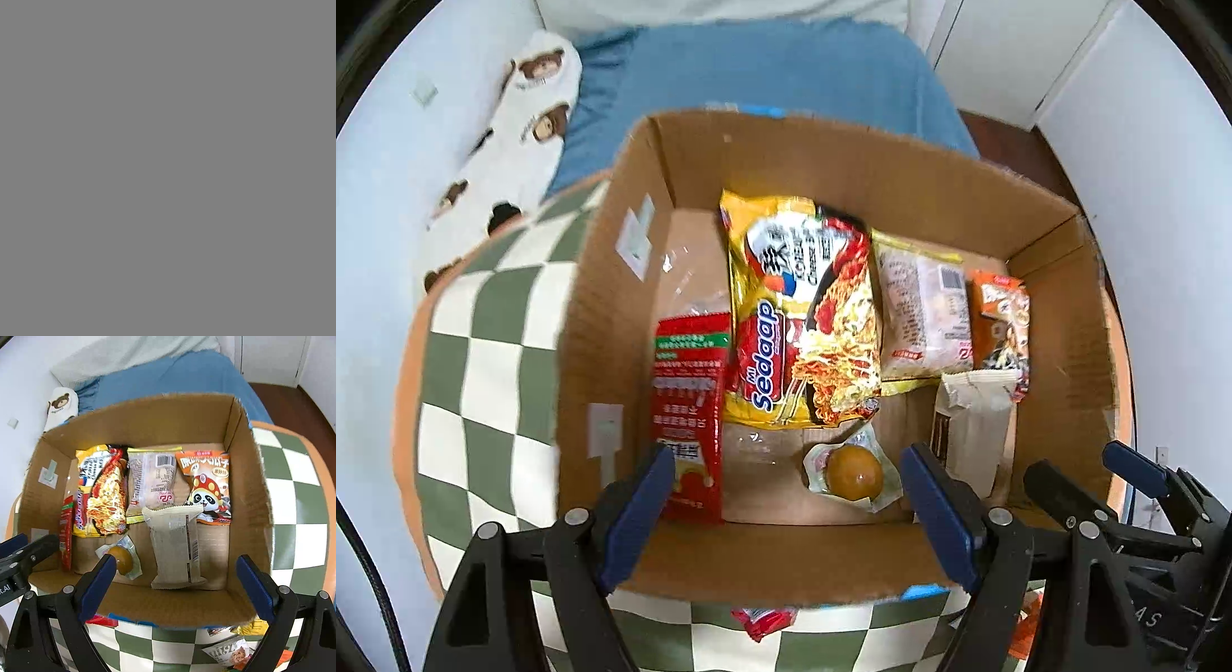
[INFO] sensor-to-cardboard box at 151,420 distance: 212 millimeters
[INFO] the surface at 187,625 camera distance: 107 millimeters
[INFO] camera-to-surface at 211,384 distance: 736 millimeters
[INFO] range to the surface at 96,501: 229 millimeters
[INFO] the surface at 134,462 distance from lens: 238 millimeters
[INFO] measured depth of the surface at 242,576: 94 millimeters
